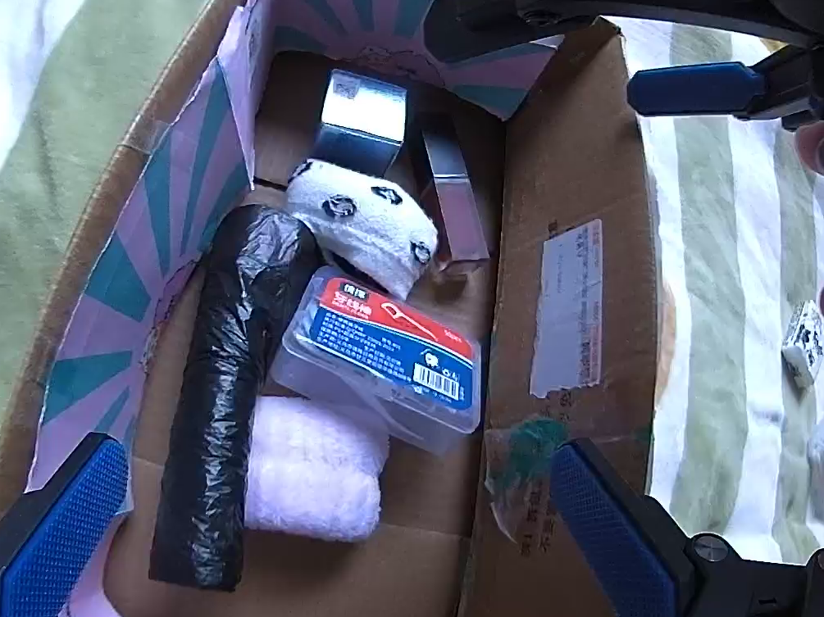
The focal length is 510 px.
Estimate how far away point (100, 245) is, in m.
0.120
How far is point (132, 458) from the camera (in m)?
0.185
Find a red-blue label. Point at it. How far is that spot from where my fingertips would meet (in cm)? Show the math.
Where the fingertips would meet: at (340, 429), depth ≈ 13.1 cm
Red-blue label: at (361, 325), depth ≈ 18.8 cm
Ahead = object depth - fingertip depth = 18.8 - 13.1 = 5.7 cm
Right of the fingertips ≈ 0.8 cm
Down from the fingertips ≈ -2.5 cm
Total distance = √(ahead² + right² + down²) = √(5.7² + 0.8² + (-2.5)²) = 6.3 cm
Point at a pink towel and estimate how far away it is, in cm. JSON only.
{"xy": [315, 462], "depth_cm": 17.3}
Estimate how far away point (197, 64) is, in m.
0.138
